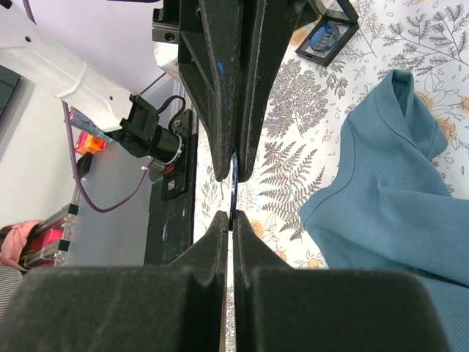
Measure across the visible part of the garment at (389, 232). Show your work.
Physical span ~ 12.6 cm
Endpoints: (329, 265), (453, 198)
Span in the image = sqrt((453 - 329)**2 + (265 - 198)**2) = 141 px
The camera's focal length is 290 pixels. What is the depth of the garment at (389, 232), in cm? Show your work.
Distance = focal length * physical span / span in the image = 290 * 12.6 / 141 = 25.9 cm
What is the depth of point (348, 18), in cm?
38.7
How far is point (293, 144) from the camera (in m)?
0.39
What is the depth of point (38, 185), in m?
2.12
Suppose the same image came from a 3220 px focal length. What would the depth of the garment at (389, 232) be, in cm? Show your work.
Distance = focal length * physical span / span in the image = 3220 * 12.6 / 141 = 287.7 cm
